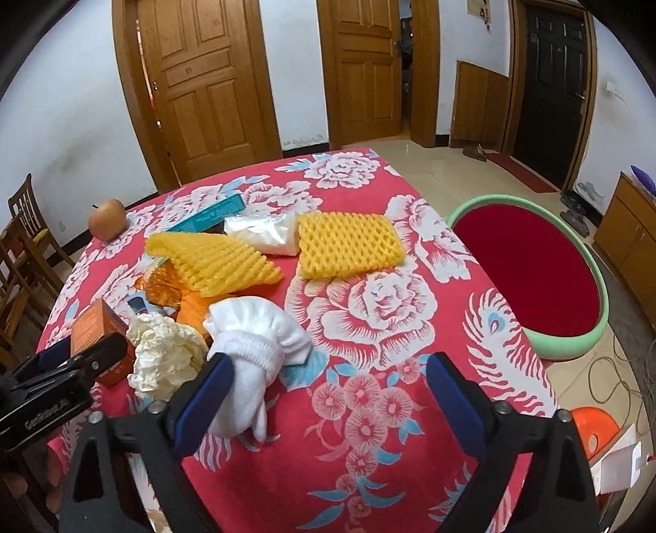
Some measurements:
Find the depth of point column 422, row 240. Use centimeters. 21.9
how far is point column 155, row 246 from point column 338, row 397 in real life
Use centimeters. 15.4
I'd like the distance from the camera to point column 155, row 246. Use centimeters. 14.1
